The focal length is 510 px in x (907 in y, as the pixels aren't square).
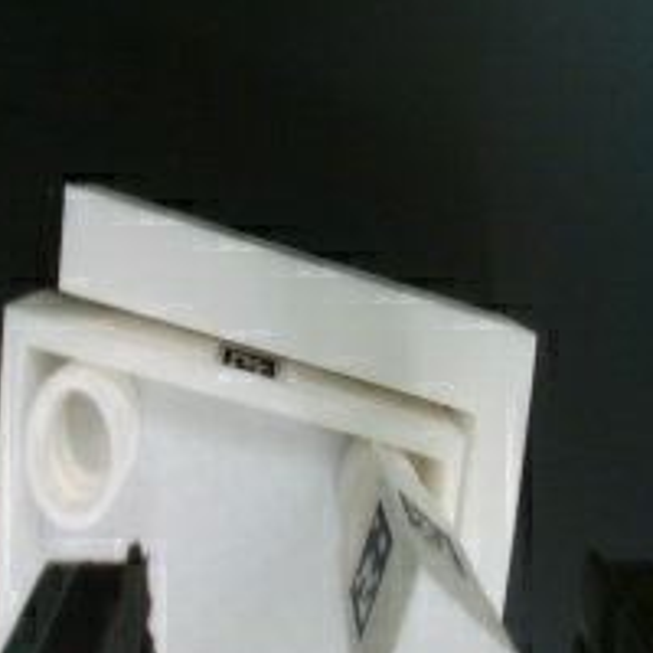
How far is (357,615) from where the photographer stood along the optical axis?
0.154 m

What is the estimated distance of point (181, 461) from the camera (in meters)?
0.211

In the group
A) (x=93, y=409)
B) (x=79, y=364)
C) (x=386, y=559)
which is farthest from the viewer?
(x=93, y=409)

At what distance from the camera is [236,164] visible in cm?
20.6

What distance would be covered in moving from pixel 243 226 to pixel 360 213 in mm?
48

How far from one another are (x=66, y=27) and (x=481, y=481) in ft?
0.605

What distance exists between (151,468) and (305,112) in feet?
0.335

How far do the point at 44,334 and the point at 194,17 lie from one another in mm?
86

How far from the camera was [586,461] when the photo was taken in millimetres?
230

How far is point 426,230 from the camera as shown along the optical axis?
0.215 meters

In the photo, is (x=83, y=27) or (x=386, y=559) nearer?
(x=386, y=559)

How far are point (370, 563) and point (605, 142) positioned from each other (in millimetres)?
149

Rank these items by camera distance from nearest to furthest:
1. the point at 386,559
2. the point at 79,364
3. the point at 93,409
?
the point at 386,559, the point at 79,364, the point at 93,409

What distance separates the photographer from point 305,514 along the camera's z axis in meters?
0.218

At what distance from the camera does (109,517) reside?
8.28 inches

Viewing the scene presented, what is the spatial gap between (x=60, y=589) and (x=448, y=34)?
0.183m

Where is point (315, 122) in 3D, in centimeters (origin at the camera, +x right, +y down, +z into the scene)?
(-0.5, -4.6, 20.8)

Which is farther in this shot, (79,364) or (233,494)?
(233,494)

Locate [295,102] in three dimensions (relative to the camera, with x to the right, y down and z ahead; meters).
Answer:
(-0.012, -0.050, 0.207)

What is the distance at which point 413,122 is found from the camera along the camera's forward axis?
0.212 m

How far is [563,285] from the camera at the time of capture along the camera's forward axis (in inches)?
8.76

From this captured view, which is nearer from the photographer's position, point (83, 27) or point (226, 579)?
point (83, 27)

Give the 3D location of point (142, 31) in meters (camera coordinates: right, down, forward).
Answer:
(-0.071, -0.064, 0.199)
